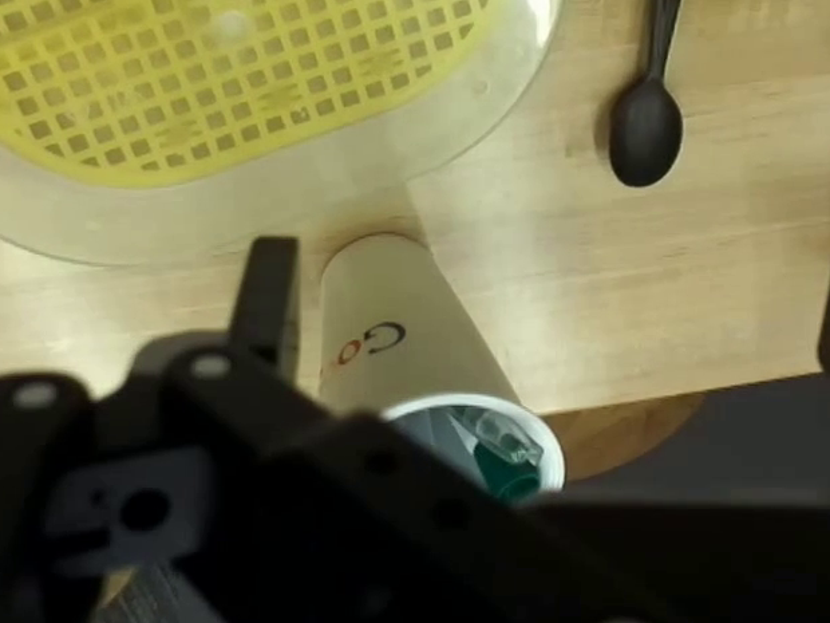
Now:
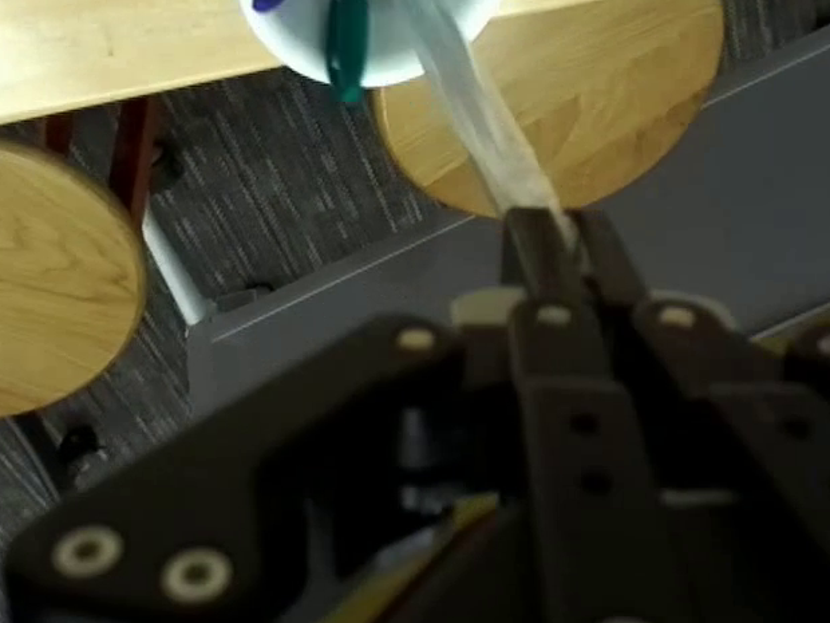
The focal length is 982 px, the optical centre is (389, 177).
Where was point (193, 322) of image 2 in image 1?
hidden
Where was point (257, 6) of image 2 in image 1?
hidden
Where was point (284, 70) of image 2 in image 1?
hidden
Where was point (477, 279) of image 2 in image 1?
hidden
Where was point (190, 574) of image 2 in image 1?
on the gripper
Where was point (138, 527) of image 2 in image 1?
on the gripper
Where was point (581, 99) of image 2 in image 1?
hidden
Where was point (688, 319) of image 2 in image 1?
on the gripper
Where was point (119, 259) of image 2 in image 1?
hidden
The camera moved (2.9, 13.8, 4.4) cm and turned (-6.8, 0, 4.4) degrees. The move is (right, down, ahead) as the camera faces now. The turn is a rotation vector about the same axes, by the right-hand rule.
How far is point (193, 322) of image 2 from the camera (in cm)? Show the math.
Same point in image 1: hidden, so can't triangulate
Depth by eye: about 151.2 cm
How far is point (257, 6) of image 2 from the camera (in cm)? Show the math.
Same point in image 1: hidden, so can't triangulate
Depth by eye: about 30.8 cm
